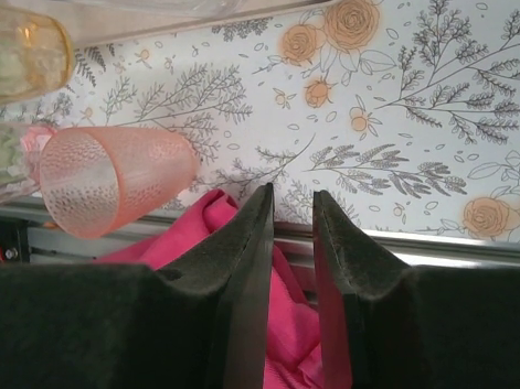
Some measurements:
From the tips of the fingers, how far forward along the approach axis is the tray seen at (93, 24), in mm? 254
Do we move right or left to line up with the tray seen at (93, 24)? left
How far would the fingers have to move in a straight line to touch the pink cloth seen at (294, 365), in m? 0.206
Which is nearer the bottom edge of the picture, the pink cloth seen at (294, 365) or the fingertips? the pink cloth seen at (294, 365)
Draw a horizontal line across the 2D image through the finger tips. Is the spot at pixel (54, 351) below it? yes
